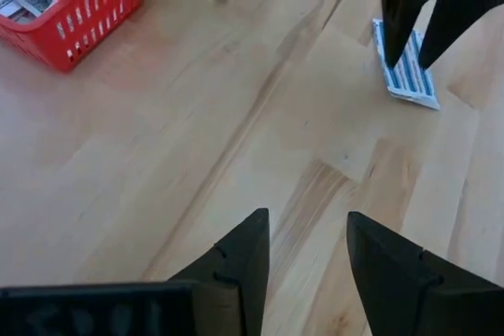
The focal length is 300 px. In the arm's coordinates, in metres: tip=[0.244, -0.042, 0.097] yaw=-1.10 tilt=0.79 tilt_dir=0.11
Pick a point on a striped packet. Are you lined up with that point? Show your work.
Striped packet: pixel (409, 80)
Where the gripper would land, going straight down: (250, 253)
Offset right in the picture ≈ 0.138 m
Offset up in the picture ≈ 0.157 m
Picture right, in the arm's axes = (cos(yaw), sin(yaw)) = (cos(-1.10), sin(-1.10)) = (0.454, -0.891)
Picture up, in the arm's axes = (-sin(yaw), cos(yaw)) = (0.891, 0.454)
Move = offset right · picture right + offset up · picture up = 0.138 · (0.454, -0.891) + 0.157 · (0.891, 0.454) = (0.203, -0.052) m
Goal = tip + move = (0.244, -0.042) + (0.203, -0.052) = (0.447, -0.094) m
Length of the move = √(0.203² + (-0.052)²) = 0.210 m
Lined up (within 0.02 m)? 0.210 ≥ 0.02, so no
